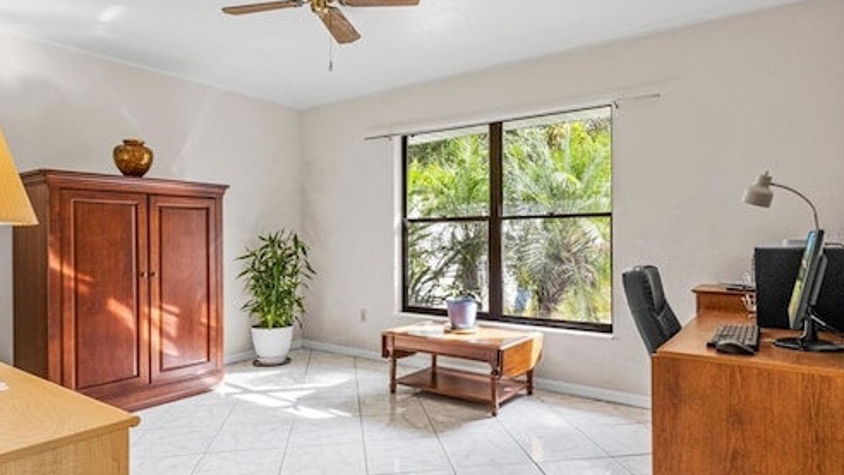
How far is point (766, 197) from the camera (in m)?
2.486
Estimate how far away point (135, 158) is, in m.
3.516
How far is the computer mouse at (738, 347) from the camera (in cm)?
173.5
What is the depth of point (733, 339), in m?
1.939
